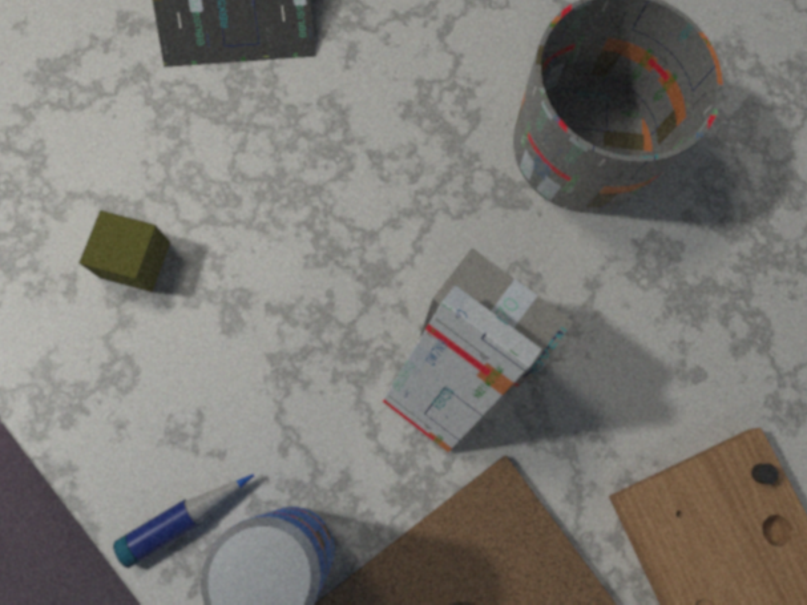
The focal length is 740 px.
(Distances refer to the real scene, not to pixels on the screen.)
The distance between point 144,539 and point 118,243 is 17.9 centimetres.
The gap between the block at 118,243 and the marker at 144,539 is 13.5 centimetres.
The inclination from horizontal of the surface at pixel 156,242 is 89°.
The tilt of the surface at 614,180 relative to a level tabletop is 87°.
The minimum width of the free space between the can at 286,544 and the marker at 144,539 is 2.2 centimetres.
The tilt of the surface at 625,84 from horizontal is 87°.
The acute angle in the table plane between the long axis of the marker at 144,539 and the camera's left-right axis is 31°.
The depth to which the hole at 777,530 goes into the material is 1.3 centimetres.
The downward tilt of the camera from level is 77°.
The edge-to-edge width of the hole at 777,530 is 1.9 centimetres.
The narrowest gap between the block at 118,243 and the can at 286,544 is 16.4 centimetres.
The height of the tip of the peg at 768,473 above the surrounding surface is 1.0 centimetres.
